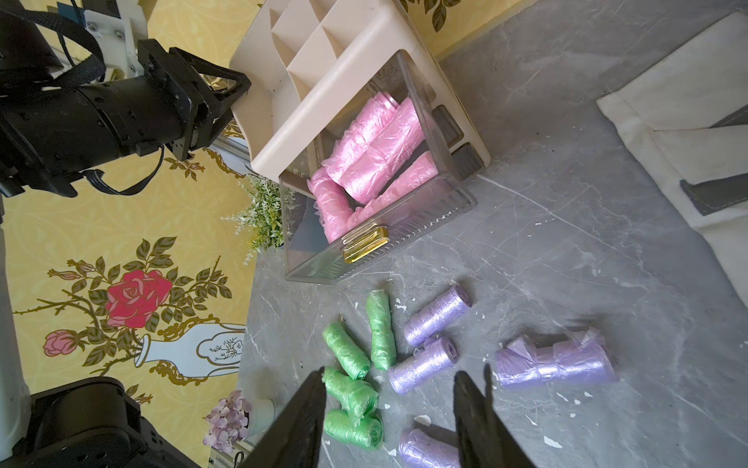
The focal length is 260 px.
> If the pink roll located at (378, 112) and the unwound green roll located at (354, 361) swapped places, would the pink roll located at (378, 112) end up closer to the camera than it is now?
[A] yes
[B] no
B
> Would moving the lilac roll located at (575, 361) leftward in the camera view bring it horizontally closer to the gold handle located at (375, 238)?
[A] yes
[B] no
A
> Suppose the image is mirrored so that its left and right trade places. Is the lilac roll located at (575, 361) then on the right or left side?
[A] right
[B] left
B
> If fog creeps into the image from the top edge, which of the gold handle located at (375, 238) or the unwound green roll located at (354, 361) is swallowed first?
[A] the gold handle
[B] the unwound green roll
A
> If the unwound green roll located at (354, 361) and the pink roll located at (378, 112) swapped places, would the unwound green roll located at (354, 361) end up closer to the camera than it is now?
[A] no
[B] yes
B
